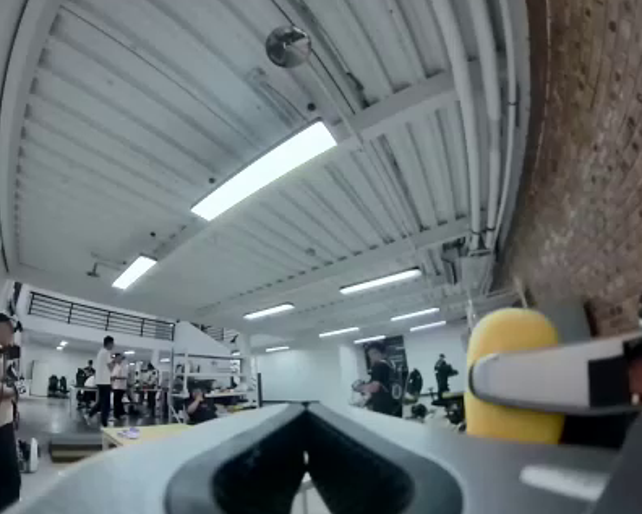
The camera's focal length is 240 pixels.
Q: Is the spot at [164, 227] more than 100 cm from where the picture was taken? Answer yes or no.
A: Yes.
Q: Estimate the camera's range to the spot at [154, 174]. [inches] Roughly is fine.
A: 63 in.
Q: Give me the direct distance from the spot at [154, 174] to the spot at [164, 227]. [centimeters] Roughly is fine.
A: 75 cm.
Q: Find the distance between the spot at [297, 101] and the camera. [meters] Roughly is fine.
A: 1.34 m.
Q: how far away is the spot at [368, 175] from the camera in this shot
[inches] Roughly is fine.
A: 78 in.
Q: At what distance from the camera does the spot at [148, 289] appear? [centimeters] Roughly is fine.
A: 346 cm.
